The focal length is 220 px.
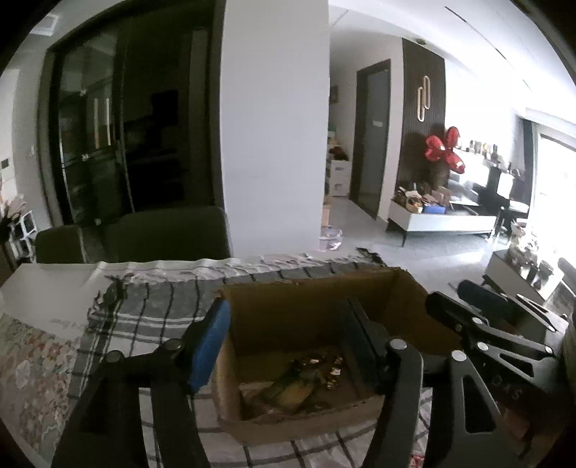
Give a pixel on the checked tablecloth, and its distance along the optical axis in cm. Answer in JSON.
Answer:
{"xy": [151, 313], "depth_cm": 36.6}

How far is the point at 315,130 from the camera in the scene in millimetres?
1120

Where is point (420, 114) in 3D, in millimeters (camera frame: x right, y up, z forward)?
(1419, 1374, 1712)

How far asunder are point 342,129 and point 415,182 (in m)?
1.779

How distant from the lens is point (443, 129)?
1.843 m

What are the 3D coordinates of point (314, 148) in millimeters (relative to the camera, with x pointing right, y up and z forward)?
(165, 549, 1173)

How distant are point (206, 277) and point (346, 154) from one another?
11.181 ft

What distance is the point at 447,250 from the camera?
2.040 m

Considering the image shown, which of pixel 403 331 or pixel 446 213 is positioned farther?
pixel 446 213

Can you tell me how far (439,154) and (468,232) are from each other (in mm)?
1134

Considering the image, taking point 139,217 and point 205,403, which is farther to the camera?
point 139,217

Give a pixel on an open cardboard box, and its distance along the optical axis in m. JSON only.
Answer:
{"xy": [313, 302], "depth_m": 0.258}

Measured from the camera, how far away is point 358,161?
10.111ft

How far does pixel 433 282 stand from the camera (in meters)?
1.575

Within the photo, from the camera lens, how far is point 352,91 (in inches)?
106.92

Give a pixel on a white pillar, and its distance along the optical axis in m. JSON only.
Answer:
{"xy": [274, 144], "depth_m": 1.125}

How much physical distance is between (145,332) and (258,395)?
239 millimetres

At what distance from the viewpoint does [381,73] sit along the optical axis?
1.994m

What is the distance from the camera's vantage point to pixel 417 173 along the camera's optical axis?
209.8 centimetres

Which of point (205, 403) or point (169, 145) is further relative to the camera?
point (169, 145)
